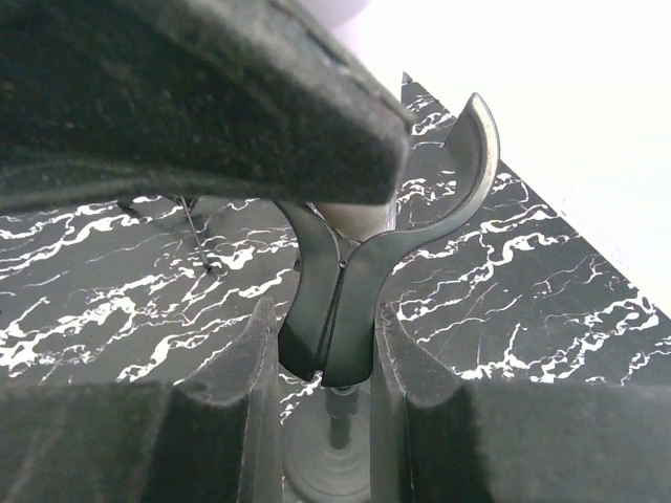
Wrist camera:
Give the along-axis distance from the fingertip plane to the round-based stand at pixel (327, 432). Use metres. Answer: 0.045 metres
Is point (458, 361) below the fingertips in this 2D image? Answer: yes
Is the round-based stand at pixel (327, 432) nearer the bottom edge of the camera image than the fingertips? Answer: yes
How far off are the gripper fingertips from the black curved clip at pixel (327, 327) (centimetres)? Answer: 3.2 centimetres
